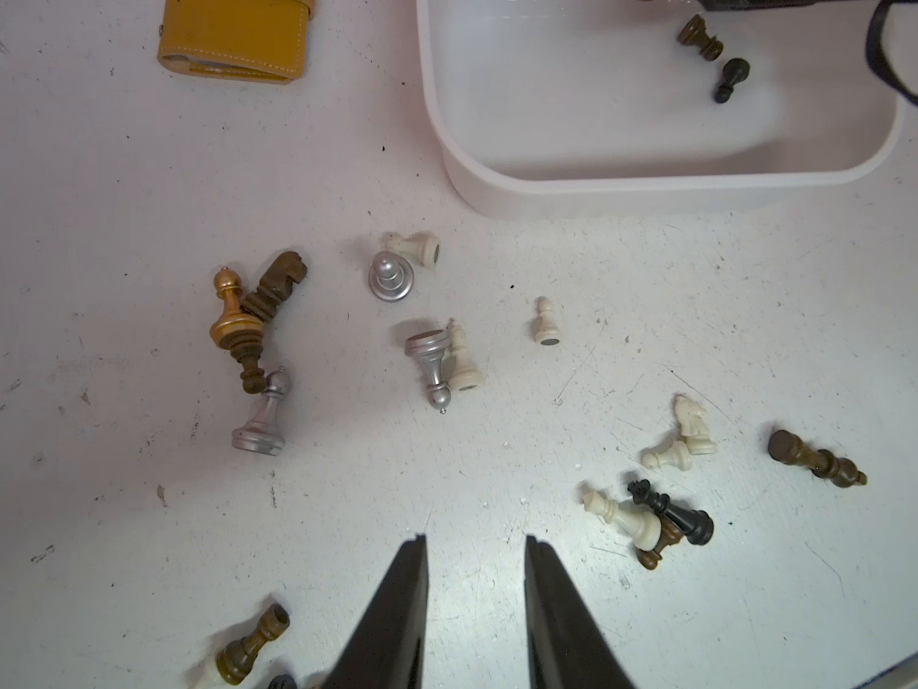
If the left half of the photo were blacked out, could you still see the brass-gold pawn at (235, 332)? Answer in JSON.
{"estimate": "no"}
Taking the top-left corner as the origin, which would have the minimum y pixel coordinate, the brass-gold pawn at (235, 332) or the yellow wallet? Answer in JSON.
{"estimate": "the yellow wallet"}
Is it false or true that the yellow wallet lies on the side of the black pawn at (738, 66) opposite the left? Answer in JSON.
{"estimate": "false"}
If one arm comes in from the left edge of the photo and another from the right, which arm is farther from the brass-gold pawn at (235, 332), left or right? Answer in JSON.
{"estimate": "right"}
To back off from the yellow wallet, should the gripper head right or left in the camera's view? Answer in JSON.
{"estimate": "right"}
